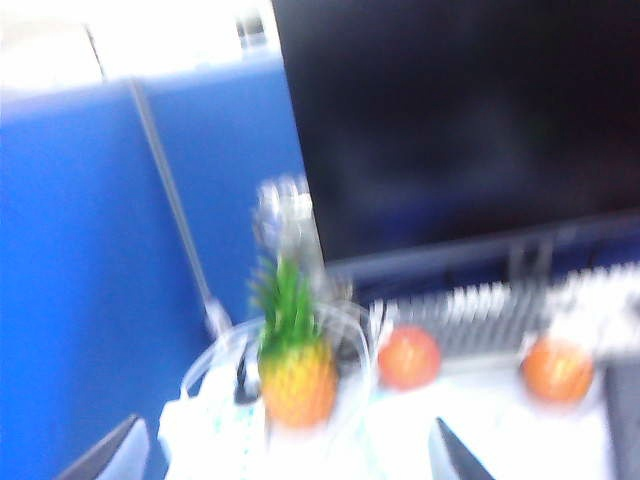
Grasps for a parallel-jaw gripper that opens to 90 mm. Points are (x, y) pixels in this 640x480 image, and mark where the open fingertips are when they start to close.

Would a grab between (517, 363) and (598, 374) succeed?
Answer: Yes

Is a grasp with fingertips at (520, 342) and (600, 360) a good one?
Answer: No

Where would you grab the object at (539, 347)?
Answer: [[516, 363], [599, 380]]

